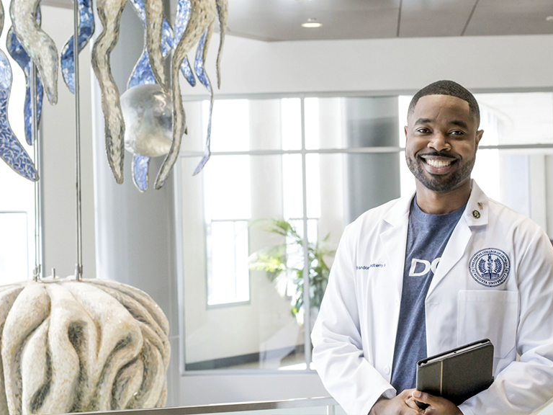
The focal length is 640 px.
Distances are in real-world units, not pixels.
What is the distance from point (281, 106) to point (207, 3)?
18.8ft

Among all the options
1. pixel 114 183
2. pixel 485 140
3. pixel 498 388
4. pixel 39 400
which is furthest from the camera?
pixel 485 140

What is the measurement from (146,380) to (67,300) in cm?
29

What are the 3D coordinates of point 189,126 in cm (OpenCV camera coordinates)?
(-96, -89, 710)

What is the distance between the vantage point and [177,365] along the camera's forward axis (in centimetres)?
618

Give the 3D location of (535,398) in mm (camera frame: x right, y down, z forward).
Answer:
(527, 389, 1309)

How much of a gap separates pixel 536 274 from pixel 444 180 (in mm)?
274

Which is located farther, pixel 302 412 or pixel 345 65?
pixel 345 65

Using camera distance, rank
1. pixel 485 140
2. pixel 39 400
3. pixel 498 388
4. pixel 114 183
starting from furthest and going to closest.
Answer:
pixel 485 140, pixel 114 183, pixel 39 400, pixel 498 388

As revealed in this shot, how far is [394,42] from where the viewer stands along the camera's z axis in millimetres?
6914

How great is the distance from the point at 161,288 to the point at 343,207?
2210mm

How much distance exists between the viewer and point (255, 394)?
711 centimetres

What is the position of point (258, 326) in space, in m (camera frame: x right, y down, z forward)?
(-0.20, 1.33, 7.20)

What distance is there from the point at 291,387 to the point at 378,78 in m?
3.50

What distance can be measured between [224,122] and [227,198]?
834mm

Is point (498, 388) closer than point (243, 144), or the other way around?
point (498, 388)

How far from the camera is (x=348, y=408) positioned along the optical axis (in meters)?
1.44

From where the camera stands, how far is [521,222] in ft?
4.71

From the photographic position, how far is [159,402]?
67.6 inches

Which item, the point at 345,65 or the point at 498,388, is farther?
the point at 345,65

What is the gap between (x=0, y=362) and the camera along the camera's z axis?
1.57 metres

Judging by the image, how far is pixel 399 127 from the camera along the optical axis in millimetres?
6992

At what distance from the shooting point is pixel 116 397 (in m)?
1.62
